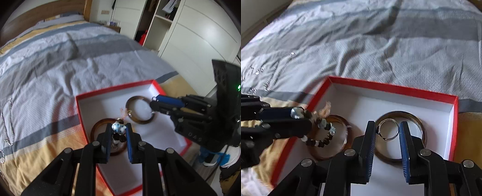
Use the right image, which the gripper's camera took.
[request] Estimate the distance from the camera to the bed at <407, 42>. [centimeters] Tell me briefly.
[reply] Around 29.1 centimeters.
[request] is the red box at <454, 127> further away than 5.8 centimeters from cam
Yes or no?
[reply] Yes
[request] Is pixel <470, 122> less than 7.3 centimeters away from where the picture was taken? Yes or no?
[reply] No
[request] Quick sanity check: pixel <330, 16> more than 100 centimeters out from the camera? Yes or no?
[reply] No
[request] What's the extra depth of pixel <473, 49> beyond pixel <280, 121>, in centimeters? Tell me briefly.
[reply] 11.2 centimeters more distance.
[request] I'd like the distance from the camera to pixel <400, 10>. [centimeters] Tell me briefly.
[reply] 44.3 centimeters, roughly.
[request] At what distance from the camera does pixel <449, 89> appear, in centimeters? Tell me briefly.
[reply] Pixel <449, 89> sits about 18.8 centimeters away.
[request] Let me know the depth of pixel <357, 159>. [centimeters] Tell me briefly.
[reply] Its depth is about 8.1 centimeters.
